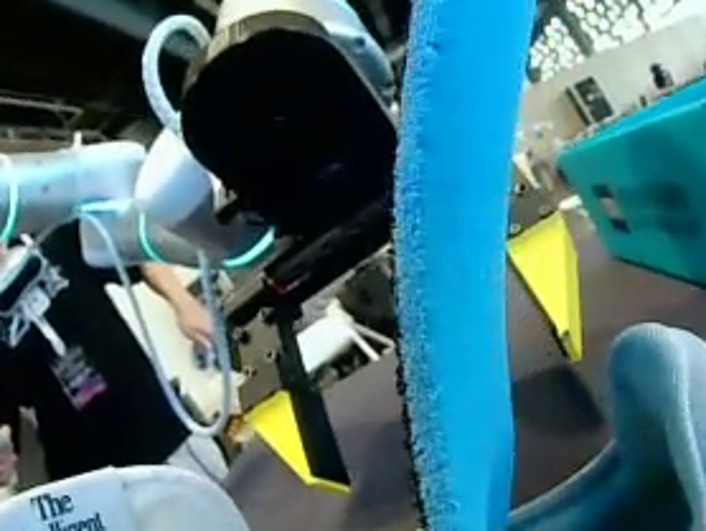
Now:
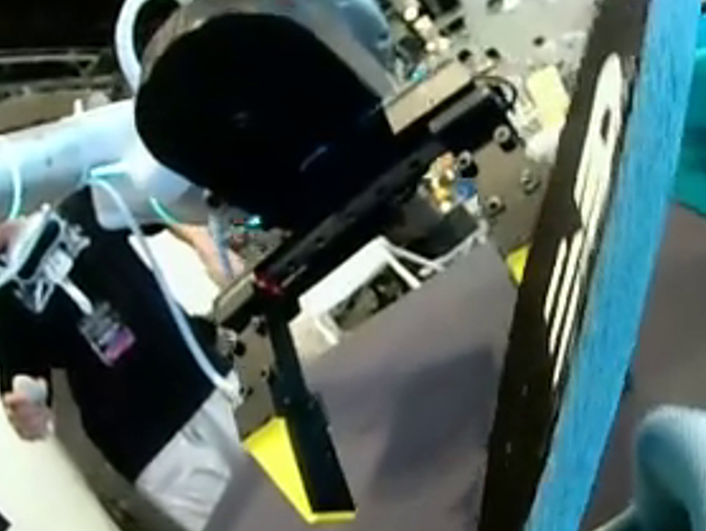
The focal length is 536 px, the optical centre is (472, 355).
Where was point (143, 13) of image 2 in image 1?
[169, 42]
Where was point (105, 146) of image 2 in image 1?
[100, 181]
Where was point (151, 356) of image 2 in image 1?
[121, 403]
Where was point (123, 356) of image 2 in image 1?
[93, 402]
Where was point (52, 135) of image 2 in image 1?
[49, 164]
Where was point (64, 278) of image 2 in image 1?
[40, 317]
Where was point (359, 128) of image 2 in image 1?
[371, 150]
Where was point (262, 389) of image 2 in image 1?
[269, 368]
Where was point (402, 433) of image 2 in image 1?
[374, 477]
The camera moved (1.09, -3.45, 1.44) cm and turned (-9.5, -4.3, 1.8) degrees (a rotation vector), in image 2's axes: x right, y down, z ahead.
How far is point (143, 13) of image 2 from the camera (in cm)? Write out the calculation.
In image 1: (169, 42)
Lens distortion: too large to triangulate
Depth: about 22.6 cm
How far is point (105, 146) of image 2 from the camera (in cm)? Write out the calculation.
In image 1: (100, 181)
Lens distortion: too large to triangulate
Depth: about 50.2 cm
